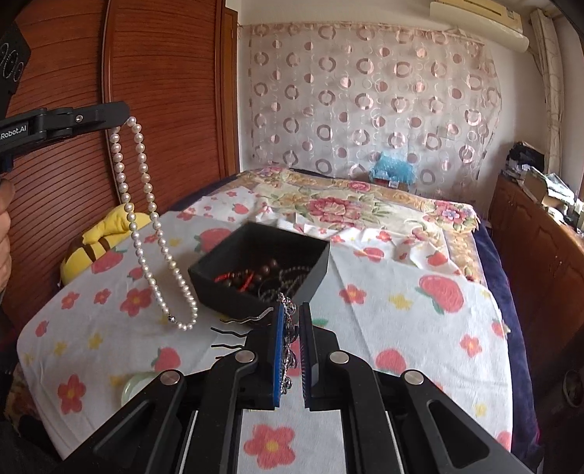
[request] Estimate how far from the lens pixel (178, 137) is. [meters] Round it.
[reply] 1.0 m
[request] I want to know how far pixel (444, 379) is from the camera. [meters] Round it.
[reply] 0.2 m
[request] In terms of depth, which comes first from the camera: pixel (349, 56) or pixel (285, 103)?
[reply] pixel (349, 56)
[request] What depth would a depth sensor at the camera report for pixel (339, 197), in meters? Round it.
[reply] 1.3 m
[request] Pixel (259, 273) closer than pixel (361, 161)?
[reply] yes
